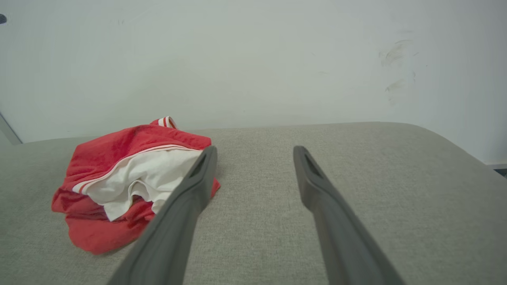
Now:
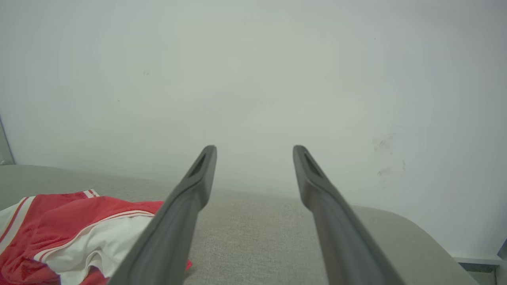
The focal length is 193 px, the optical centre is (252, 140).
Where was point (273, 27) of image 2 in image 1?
out of view
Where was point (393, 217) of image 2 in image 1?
[404, 125]
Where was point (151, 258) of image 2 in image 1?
on the gripper
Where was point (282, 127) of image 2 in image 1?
[277, 55]
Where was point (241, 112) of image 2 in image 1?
[231, 46]
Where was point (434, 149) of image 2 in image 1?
[447, 52]
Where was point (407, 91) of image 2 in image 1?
out of view
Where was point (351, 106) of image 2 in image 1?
[352, 16]
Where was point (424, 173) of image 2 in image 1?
[435, 82]
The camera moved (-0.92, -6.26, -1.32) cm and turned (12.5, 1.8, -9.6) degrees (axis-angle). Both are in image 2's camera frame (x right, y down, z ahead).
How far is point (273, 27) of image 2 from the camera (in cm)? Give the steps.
In image 1: out of view, so can't triangulate
Estimated depth ≈ 52.4 cm
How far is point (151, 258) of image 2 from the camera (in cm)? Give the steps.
In image 1: it moves with the camera, so can't triangulate
Estimated depth ≈ 5.4 cm
